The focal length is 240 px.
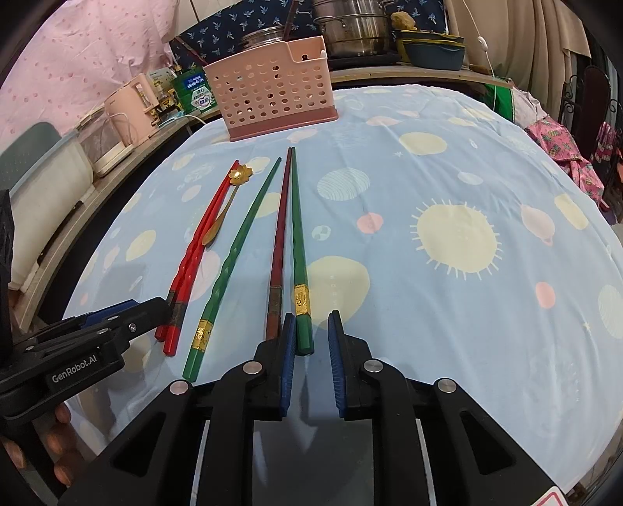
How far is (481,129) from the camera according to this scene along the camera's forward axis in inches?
9.12

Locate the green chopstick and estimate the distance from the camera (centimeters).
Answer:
[299, 249], 16.2 centimeters

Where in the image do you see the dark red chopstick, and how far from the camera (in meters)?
(278, 249), 0.166 meters

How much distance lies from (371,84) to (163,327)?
0.758 m

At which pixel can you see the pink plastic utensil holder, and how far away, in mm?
(273, 97), 299 mm

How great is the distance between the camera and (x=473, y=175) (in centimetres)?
17.4

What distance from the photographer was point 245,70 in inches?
10.21

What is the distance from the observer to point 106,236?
0.921 ft

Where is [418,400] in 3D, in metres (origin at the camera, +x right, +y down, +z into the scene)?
(0.034, 0.044, 0.062)

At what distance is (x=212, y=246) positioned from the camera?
189 millimetres

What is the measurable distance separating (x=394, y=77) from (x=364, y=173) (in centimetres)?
58.6

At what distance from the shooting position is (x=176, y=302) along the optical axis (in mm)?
154

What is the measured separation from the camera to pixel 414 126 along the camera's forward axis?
0.832 feet

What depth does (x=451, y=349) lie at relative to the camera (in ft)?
0.328

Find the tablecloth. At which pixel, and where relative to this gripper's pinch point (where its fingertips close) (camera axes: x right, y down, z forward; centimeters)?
(428, 164), offset (10.8, -12.9, 6.7)

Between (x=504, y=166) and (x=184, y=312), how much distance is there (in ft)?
1.046

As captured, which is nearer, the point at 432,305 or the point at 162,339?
the point at 432,305

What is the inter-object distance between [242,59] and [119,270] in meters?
0.324

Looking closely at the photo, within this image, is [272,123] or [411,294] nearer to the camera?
[411,294]

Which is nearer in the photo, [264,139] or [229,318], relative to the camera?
[229,318]

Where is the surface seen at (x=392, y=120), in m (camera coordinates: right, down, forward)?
(0.109, -0.195, 0.279)
